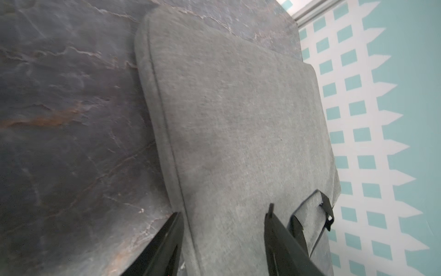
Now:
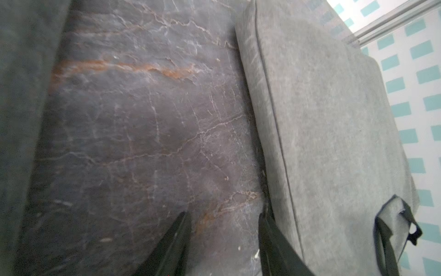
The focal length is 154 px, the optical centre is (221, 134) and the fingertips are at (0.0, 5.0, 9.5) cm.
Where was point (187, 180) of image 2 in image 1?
[89, 230]
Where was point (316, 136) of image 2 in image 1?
[225, 155]
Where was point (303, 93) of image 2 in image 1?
[212, 113]
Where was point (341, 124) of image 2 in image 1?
[257, 138]
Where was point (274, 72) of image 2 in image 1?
[169, 97]
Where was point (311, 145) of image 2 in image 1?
[219, 166]
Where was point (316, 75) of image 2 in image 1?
[230, 92]
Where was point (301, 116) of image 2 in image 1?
[209, 138]
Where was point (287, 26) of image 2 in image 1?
[194, 43]
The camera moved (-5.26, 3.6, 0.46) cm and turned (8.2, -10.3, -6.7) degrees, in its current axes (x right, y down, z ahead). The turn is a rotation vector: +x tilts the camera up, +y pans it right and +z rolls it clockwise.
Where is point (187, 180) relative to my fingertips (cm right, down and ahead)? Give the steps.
In image 1: (89, 230)
Lens distortion: small
Without the rotation = (89, 230) rotated by (-8.2, 10.3, 6.7) degrees = (111, 233)
Shift in x = 111 - 187 = -76 px
Pixels from centre = 111 - 221 = -110 px
Depth = (focal length * move right - pixels from centre * move ahead) / shift = (154 * (-5.26) - (-110) * 0.46) / (-76) = (-810.04 - (-50.6)) / (-76) = -759.44 / (-76) = 10.0 cm
Right of the camera ~ -2.2 cm
Down from the camera ~ 2.8 cm
From the fingertips = (right, down, depth) - fingertips = (-2.2, 2.8, 10.0) - (0.0, 5.0, 9.5) = (-2.2, -2.2, 0.5) cm
If I closed now, would that point be between the fingertips? no
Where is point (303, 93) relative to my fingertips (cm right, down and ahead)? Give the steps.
In image 1: (212, 113)
Lens distortion: small
Without the rotation = (212, 113) rotated by (-8.2, 10.3, 6.7) degrees = (241, 136)
Shift in x = 241 - 303 = -62 px
Pixels from centre = 241 - 221 = 20 px
Depth = (focal length * move right - pixels from centre * move ahead) / shift = (154 * (-5.26) - 20 * 0.46) / (-62) = (-810.04 - 9.2) / (-62) = -819.24 / (-62) = 13.2 cm
Right of the camera ~ 7.0 cm
Down from the camera ~ -3.3 cm
From the fingertips = (right, down, depth) - fingertips = (7.0, -3.3, 13.2) - (0.0, 5.0, 9.5) = (7.0, -8.3, 3.7) cm
If I closed now, would that point be between the fingertips? no
